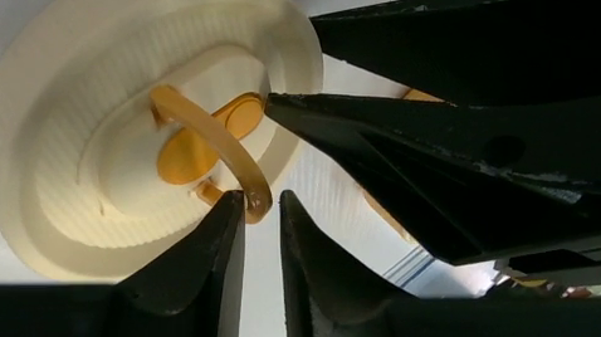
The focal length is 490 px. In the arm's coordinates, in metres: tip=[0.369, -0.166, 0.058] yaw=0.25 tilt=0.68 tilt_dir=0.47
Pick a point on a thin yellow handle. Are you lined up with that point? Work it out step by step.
Thin yellow handle: pixel (171, 106)
Going straight down, the gripper lands at: (213, 158)
Gap right in the image ≈ -0.013 m
Gap up in the image ≈ 0.030 m
Image right, in the arm's axes = (cos(yaw), sin(yaw)) = (cos(0.25), sin(0.25)) = (0.969, 0.247)
Image up, in the arm's axes = (-sin(yaw), cos(yaw)) = (-0.247, 0.969)
Move = gap right · image right + gap up · image up = -0.013 · (0.969, 0.247) + 0.030 · (-0.247, 0.969) = (-0.020, 0.026) m
Target = tip + move = (0.369, -0.166) + (-0.020, 0.026) = (0.349, -0.140) m
Distance to move = √((-0.020)² + 0.026²) = 0.033 m
Lined up (within 0.02 m)? 0.033 ≥ 0.02, so no
